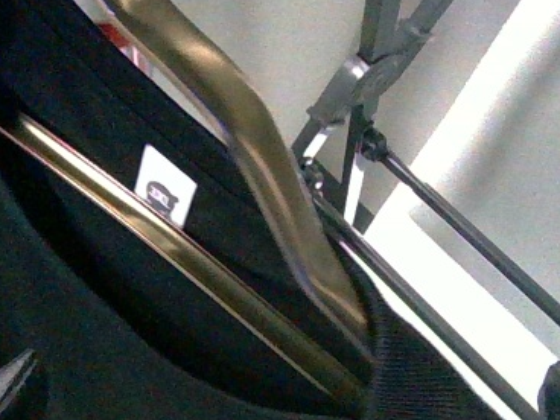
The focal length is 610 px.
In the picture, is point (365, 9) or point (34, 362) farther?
point (365, 9)

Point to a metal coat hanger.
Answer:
[204, 64]

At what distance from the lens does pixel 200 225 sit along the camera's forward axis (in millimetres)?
164

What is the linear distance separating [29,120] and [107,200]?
0.036 m

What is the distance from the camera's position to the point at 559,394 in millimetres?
98

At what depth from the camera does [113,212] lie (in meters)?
0.172

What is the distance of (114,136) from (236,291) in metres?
0.054

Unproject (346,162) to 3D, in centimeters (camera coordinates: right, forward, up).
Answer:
(11.4, 108.8, 8.2)

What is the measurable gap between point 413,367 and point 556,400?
2.3 cm

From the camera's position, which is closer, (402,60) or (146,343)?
(146,343)

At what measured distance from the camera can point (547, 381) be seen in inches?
4.05

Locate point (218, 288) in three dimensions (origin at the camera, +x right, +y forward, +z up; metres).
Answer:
(-0.017, 0.163, -0.021)

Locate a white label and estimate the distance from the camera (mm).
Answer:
[160,184], 164 mm

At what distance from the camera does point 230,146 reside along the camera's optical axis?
116 mm

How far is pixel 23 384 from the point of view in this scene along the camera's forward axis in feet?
0.278

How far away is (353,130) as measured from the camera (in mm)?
970

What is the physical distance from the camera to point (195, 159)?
0.503ft

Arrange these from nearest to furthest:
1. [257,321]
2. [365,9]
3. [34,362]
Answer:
[34,362], [257,321], [365,9]

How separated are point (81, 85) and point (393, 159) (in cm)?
84.8
